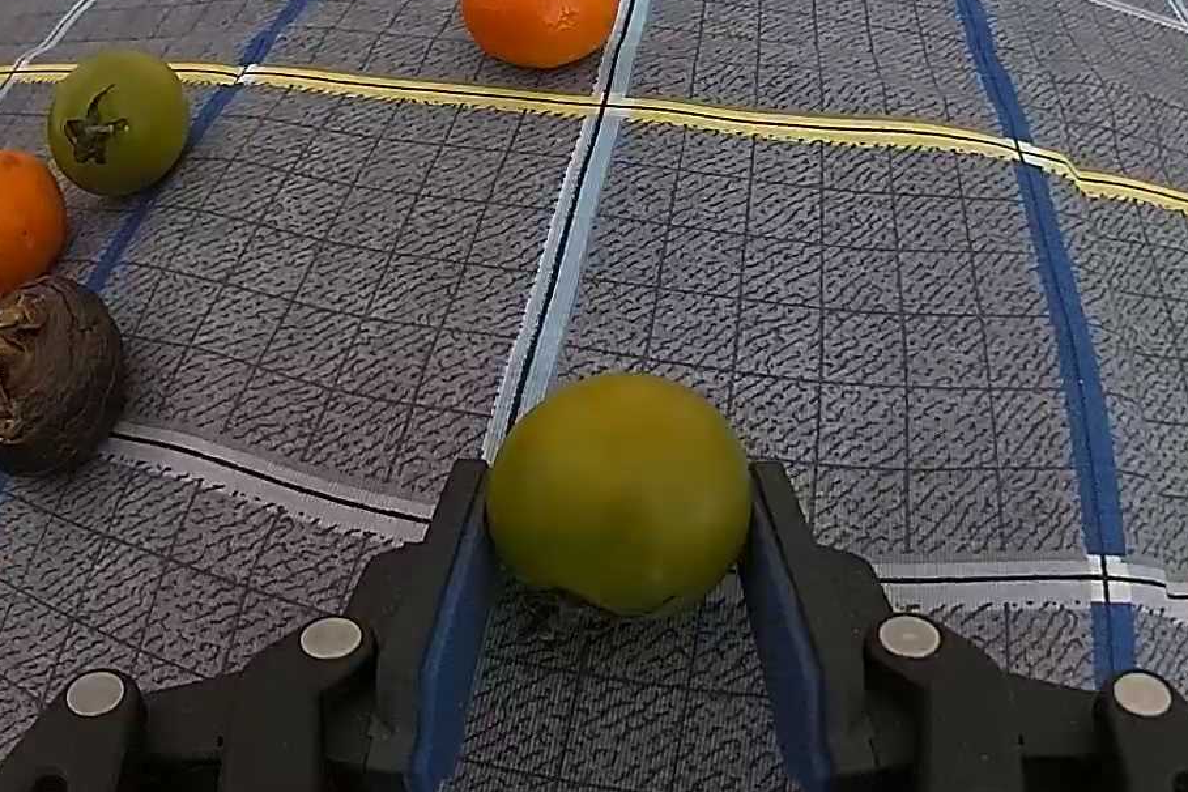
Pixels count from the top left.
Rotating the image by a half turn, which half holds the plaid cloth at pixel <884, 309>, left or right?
left
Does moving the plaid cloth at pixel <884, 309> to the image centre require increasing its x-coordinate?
no
